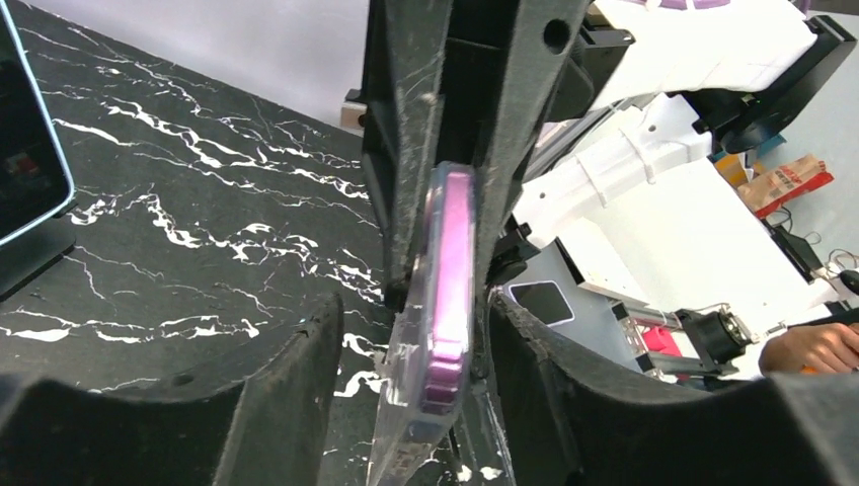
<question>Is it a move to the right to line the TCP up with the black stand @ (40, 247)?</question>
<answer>no</answer>
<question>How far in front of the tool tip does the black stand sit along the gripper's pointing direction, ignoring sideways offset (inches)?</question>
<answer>For the fingertips to be even with the black stand, the arm must advance 4.6 inches.</answer>
